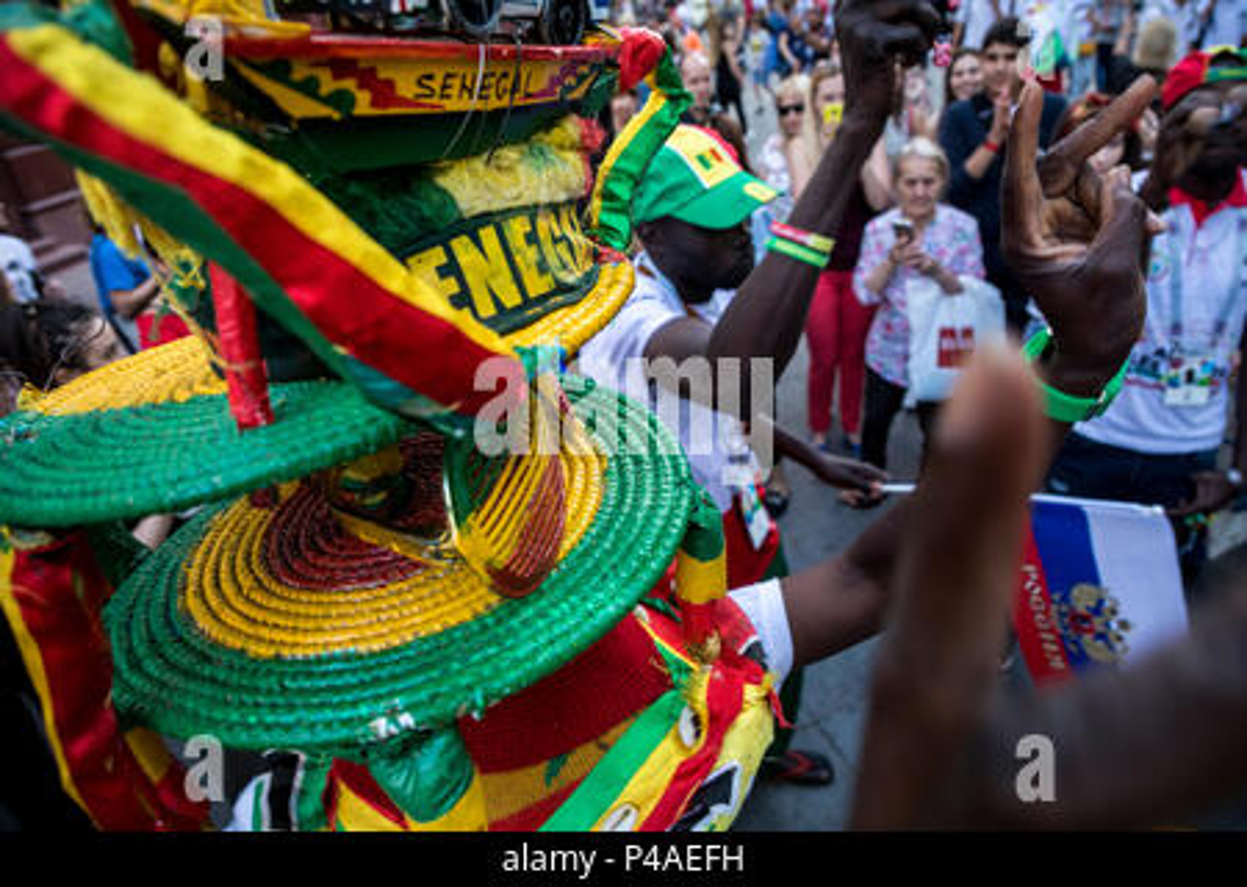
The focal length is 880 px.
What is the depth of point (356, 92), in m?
0.655
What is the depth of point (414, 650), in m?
0.766
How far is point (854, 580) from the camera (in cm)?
121.6
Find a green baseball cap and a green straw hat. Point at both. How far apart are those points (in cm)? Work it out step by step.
Green baseball cap: pixel (699, 184), depth ≈ 158.7 cm
Green straw hat: pixel (383, 605), depth ≈ 80.8 cm
Offset across the image ≈ 71.1 cm
Depth offset = 158.7 - 80.8 = 77.9 cm
Straight-line distance = √(offset across the image² + depth offset²) = √(71.1² + 77.9²) = 105.5 cm
